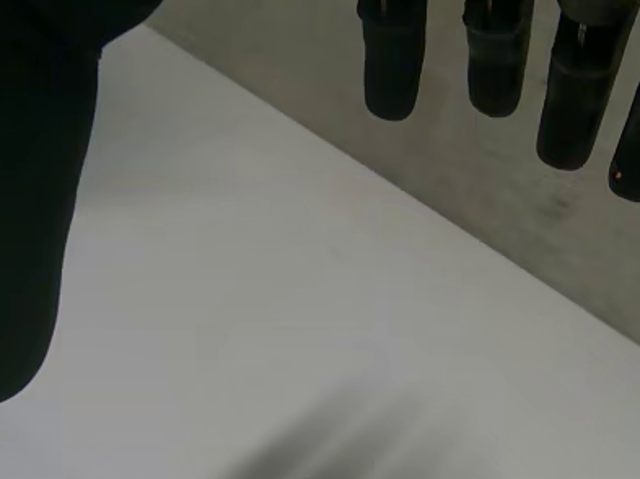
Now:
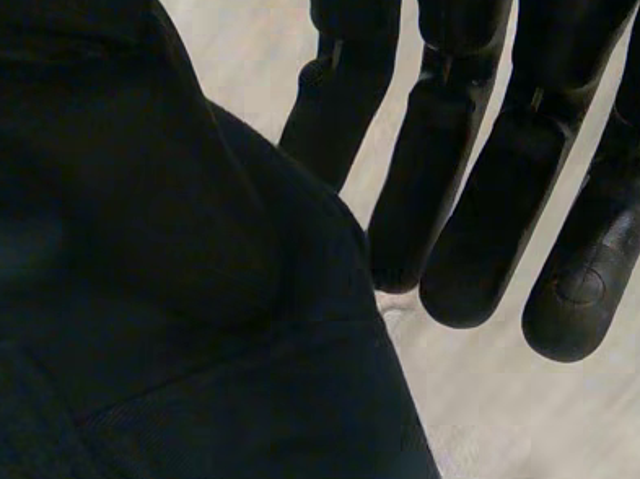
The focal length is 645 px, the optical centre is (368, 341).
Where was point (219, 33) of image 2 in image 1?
out of view
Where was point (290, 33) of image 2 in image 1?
out of view
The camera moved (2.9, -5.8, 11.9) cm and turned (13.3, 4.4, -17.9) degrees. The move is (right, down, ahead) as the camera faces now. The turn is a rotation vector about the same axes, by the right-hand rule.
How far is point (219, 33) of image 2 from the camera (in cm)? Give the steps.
Same point in image 1: out of view, so can't triangulate
Depth by eye ≈ 71.1 cm
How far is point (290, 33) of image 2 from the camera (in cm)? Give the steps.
Same point in image 1: out of view, so can't triangulate
Depth by eye ≈ 67.2 cm
